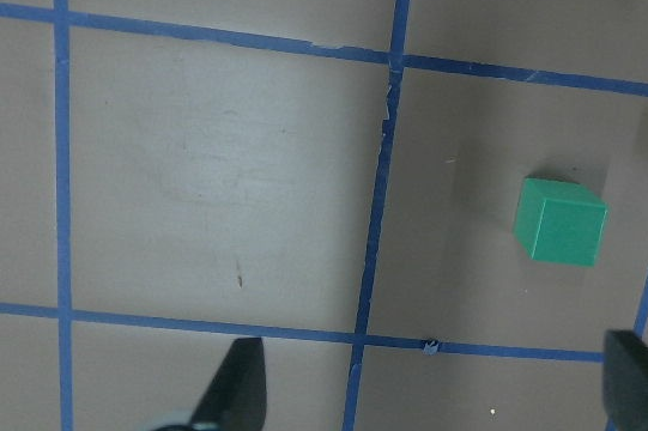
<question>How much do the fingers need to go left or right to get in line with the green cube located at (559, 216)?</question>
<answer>Just about 11 centimeters right.</answer>
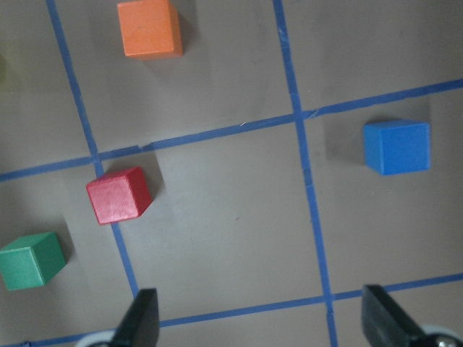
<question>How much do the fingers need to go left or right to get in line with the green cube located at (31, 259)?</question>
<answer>Just about 24 centimeters left.</answer>
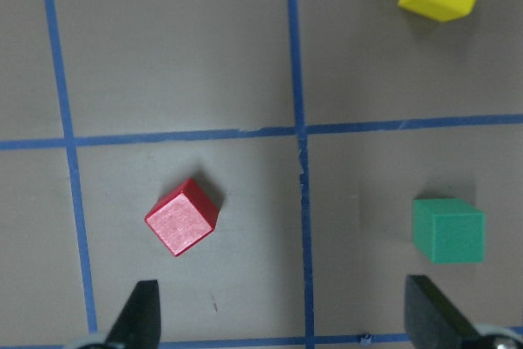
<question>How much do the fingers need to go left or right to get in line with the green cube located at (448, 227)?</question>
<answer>Just about 17 centimeters right.</answer>
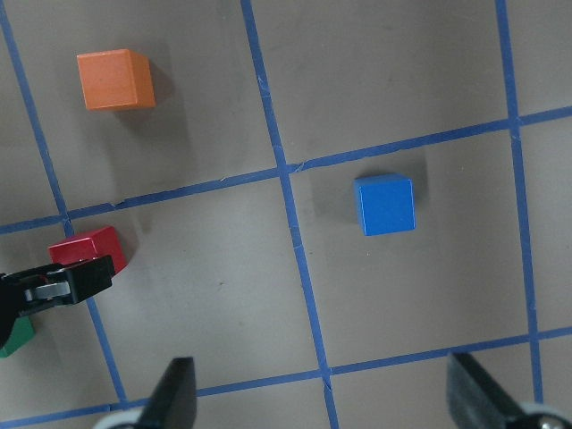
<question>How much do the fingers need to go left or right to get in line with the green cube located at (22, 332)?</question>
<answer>Just about 31 centimeters left.</answer>
